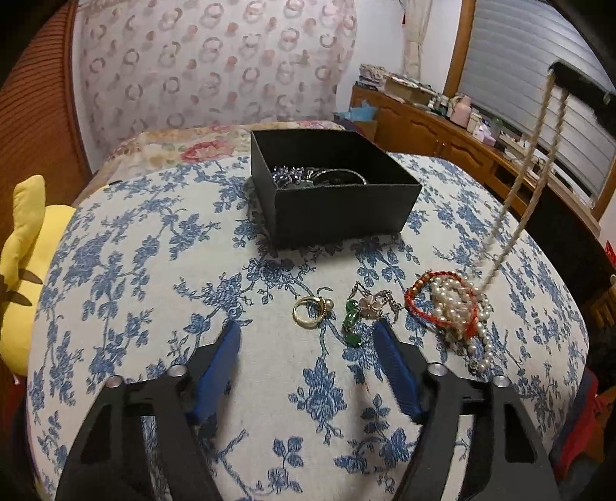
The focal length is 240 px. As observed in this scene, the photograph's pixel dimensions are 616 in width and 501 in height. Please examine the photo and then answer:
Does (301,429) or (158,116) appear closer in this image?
(301,429)

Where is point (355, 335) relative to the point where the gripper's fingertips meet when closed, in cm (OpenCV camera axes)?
(3.0, 1.1, 1.1)

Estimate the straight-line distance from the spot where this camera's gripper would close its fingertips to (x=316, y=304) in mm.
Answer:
30

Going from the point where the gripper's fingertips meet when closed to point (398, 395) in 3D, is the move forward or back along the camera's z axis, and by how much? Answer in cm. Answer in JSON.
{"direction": "back", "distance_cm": 5.3}

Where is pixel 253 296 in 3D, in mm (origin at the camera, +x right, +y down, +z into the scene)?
(-37, 23, 158)

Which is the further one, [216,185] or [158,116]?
[158,116]

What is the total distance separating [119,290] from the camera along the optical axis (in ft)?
0.466

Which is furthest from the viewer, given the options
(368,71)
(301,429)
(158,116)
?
(368,71)

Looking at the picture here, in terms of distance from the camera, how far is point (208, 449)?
0.292 ft

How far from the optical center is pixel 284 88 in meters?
1.612

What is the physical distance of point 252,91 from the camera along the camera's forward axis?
1.543 m

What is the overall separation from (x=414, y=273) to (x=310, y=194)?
0.112 metres

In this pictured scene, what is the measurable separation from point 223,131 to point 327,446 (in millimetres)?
1348

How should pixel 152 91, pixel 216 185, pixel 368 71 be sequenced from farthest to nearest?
1. pixel 368 71
2. pixel 152 91
3. pixel 216 185

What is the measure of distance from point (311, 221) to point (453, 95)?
211.1 centimetres

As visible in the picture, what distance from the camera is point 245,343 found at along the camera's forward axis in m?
0.135

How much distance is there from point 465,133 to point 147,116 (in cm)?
232.1

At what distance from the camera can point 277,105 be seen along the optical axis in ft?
5.624

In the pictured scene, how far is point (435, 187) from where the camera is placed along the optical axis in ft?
1.018

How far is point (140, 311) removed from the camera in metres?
0.135

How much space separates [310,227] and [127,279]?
6.08 inches

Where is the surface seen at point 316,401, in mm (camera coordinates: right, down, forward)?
(5, 78, 117)

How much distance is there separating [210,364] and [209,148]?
112.1 centimetres

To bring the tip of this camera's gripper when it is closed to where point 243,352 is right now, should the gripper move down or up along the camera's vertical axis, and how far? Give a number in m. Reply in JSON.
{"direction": "down", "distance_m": 0.019}

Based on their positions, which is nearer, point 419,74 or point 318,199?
point 318,199

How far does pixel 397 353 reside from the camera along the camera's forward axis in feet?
0.284

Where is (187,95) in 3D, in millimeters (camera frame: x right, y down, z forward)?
(-949, -1313, 1347)
